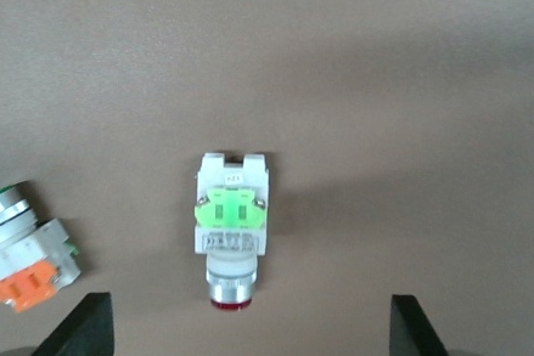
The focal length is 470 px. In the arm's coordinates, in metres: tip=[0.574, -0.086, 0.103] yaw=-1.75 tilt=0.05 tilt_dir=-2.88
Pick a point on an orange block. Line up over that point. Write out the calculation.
Orange block: at (20, 254)
Going straight down, the gripper lands at: (258, 240)
Gap right in the image ≈ -0.123 m
Gap up in the image ≈ -0.004 m
Image right, in the arm's axes = (cos(yaw), sin(yaw)) = (cos(-1.75), sin(-1.75)) = (-0.178, -0.984)
Image up, in the arm's axes = (-sin(yaw), cos(yaw)) = (0.984, -0.178)
Move = gap right × image right + gap up × image up = -0.123 × (-0.178, -0.984) + (-0.004) × (0.984, -0.178) = (0.018, 0.122) m
New position = tip + move = (0.574, -0.086) + (0.018, 0.122) = (0.592, 0.036) m
Distance to move = √(0.018² + 0.122²) = 0.123 m
Already lined up (within 0.02 m)? 0.123 ≥ 0.02, so no
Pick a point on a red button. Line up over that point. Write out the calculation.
Red button: at (234, 231)
Going straight down, the gripper lands at: (258, 240)
Gap right in the image ≈ -0.013 m
Gap up in the image ≈ 0.005 m
Image right, in the arm's axes = (cos(yaw), sin(yaw)) = (cos(-1.75), sin(-1.75)) = (-0.178, -0.984)
Image up, in the arm's axes = (-sin(yaw), cos(yaw)) = (0.984, -0.178)
Move = gap right × image right + gap up × image up = -0.013 × (-0.178, -0.984) + 0.005 × (0.984, -0.178) = (0.007, 0.012) m
New position = tip + move = (0.574, -0.086) + (0.007, 0.012) = (0.581, -0.074) m
Distance to move = √(0.007² + 0.012²) = 0.014 m
Already lined up (within 0.02 m)? 0.014 < 0.02, so yes
